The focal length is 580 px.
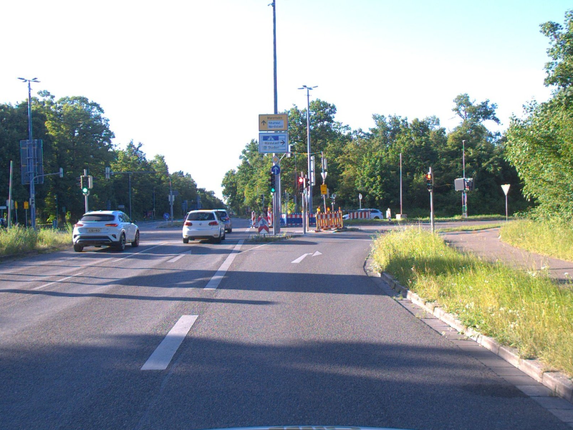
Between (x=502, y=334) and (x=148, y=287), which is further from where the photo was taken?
(x=148, y=287)

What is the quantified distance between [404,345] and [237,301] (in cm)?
389

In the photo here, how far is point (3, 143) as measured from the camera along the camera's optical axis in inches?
2986

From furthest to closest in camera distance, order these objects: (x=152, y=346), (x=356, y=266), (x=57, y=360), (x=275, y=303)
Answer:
(x=356, y=266) > (x=275, y=303) > (x=152, y=346) > (x=57, y=360)

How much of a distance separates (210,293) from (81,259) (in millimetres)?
9378

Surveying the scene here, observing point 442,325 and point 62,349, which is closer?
point 62,349

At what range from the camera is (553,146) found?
21.5m

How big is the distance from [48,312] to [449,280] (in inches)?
263

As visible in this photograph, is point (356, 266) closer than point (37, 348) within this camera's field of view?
No

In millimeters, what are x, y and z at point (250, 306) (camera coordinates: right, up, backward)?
(-584, -1426, -9495)

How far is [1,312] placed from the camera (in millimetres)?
9000

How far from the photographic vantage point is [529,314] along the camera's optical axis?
6.98 meters

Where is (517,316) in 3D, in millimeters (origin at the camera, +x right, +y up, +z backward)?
(2582, -1080, -6481)

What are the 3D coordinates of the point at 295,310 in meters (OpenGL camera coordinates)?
(0.13, -1.41, -9.02)

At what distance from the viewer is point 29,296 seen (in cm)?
1061

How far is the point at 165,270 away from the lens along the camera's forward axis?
15.1m

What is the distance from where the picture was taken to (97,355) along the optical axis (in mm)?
6280

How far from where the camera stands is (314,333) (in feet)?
24.1

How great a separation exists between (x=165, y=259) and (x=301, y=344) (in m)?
12.4

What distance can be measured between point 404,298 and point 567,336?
4.60 m

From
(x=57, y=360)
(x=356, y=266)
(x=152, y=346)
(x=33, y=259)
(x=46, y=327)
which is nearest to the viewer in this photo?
(x=57, y=360)

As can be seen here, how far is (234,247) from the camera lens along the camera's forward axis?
23854mm

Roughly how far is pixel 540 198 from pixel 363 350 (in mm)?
17144
